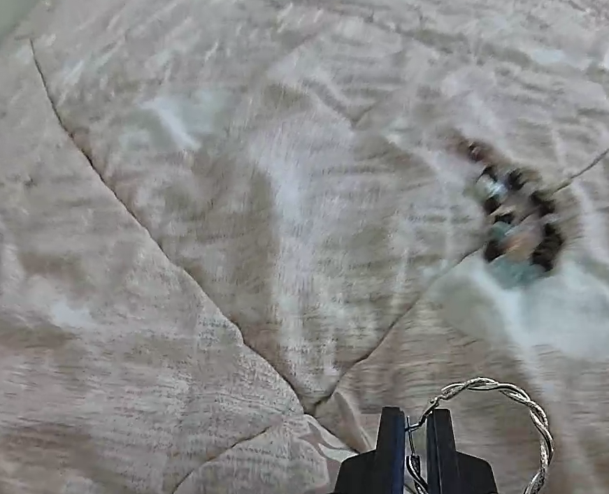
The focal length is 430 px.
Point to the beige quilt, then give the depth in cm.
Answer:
(194,149), 26.2 cm

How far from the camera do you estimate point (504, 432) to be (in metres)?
0.13

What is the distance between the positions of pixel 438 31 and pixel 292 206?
0.948ft

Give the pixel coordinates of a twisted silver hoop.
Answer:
(516, 414)

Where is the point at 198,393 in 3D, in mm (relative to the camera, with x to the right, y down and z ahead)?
(-40, 51, 147)

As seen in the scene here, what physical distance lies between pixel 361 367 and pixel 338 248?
59 millimetres

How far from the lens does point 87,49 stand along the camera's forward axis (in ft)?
1.54

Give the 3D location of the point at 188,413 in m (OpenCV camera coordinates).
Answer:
(-0.043, 0.056, 0.140)

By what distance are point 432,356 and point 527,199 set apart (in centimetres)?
10.8

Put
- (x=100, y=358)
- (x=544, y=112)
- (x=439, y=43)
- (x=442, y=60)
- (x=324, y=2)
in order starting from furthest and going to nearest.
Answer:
(x=324, y=2) → (x=439, y=43) → (x=442, y=60) → (x=544, y=112) → (x=100, y=358)

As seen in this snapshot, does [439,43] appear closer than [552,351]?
No

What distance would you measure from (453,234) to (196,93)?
22.7 centimetres

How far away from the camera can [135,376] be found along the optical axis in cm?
15.1

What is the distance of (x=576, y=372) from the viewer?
0.14m

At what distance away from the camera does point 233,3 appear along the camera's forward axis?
480mm

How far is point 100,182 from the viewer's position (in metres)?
0.26

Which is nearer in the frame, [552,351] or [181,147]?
[552,351]

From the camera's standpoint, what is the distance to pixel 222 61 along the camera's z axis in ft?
1.14

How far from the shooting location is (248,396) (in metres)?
0.15
